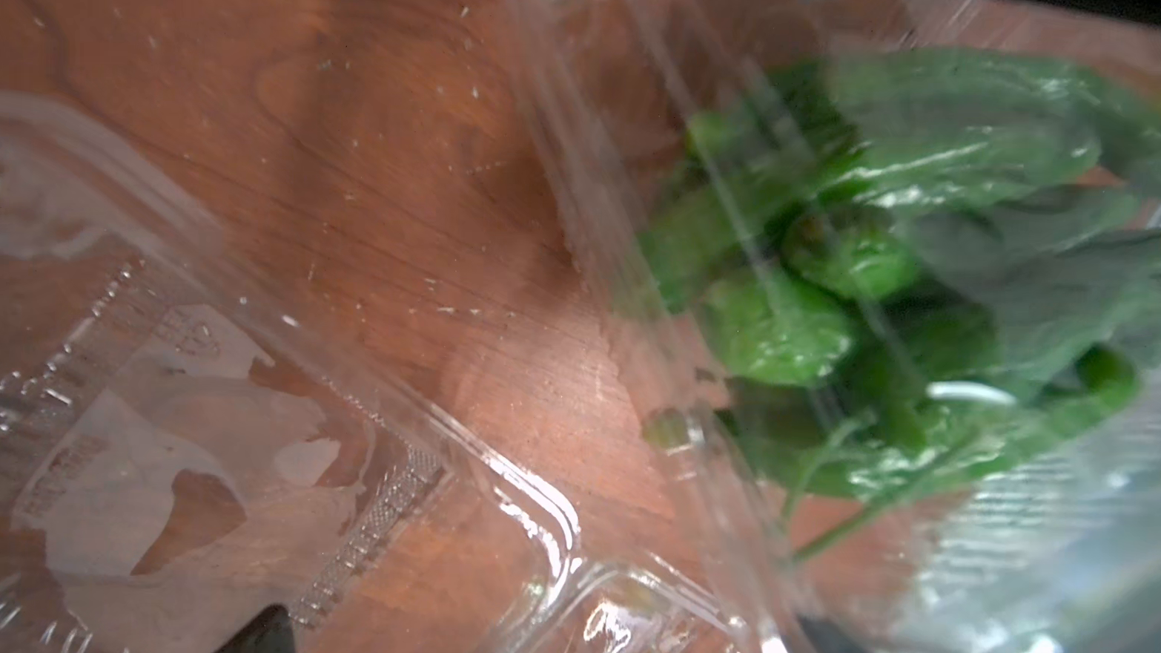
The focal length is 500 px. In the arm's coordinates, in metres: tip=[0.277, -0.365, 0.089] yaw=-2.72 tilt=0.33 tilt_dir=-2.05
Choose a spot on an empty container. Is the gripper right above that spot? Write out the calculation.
Empty container: at (75, 375)
Going straight down, the gripper lands at: (490, 431)
Gap right in the picture ≈ -0.106 m
Gap up in the picture ≈ 0.030 m
Picture right, in the arm's axes = (cos(yaw), sin(yaw)) = (cos(-2.72), sin(-2.72)) = (-0.912, -0.409)
Picture up, in the arm's axes = (-sin(yaw), cos(yaw)) = (0.409, -0.912)
Move = gap right × picture right + gap up × picture up = -0.106 × (-0.912, -0.409) + 0.030 × (0.409, -0.912) = (0.109, 0.016) m
New position = tip + move = (0.277, -0.365) + (0.109, 0.016) = (0.386, -0.349) m
Length of the move = √(0.109² + 0.016²) = 0.110 m
Lined up (within 0.02 m)? 0.110 ≥ 0.02, so no
